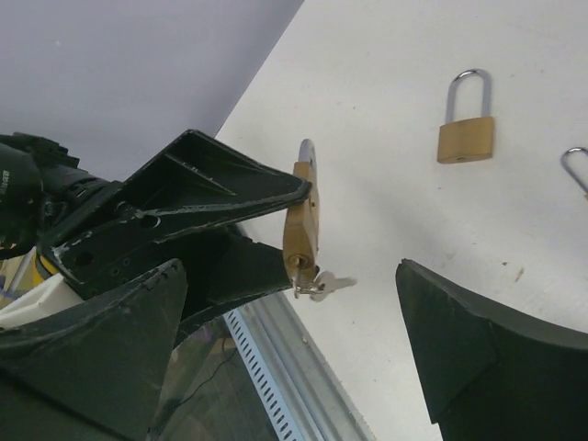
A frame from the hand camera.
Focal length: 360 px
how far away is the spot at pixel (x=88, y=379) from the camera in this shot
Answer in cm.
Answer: The depth is 7.7 cm.
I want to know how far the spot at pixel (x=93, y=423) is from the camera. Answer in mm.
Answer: 80 mm.
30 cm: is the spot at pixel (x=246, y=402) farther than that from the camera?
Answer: yes
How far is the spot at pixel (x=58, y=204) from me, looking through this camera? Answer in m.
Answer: About 0.226 m from the camera.
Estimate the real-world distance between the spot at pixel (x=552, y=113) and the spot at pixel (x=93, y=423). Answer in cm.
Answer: Best guess: 44.1 cm.
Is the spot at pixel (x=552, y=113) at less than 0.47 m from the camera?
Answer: yes
